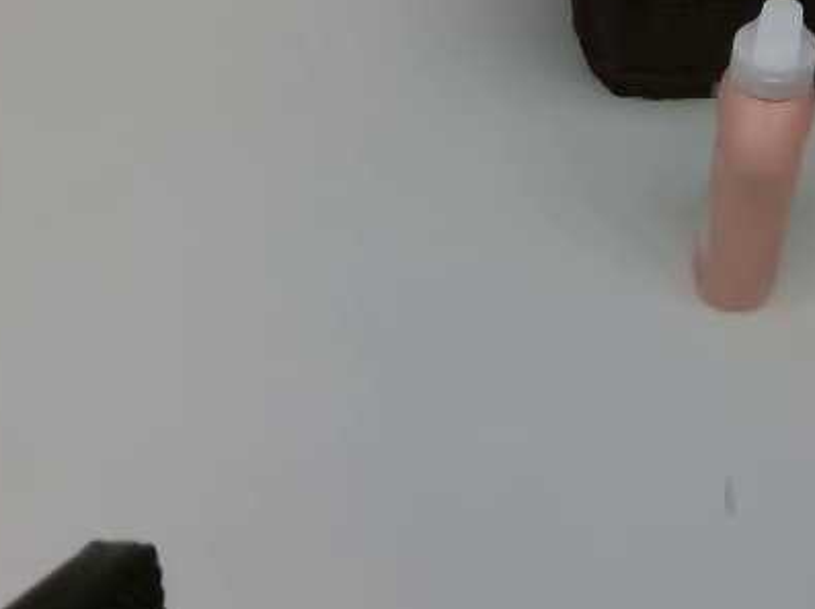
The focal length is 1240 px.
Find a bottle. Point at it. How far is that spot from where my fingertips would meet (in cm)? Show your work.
Where the fingertips would meet: at (572, 572), depth ~ 12.4 cm
Bottle: at (766, 89), depth ~ 39.3 cm
Ahead = object depth - fingertip depth = 39.3 - 12.4 = 26.9 cm
Right of the fingertips ~ 6.8 cm
Down from the fingertips ~ -8.7 cm
Straight-line distance = sqrt(ahead**2 + right**2 + down**2) = sqrt(26.9**2 + 6.8**2 + (-8.7)**2) = 29.1 cm
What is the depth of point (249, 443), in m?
0.428
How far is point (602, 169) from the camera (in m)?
0.517
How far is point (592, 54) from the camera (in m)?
0.536
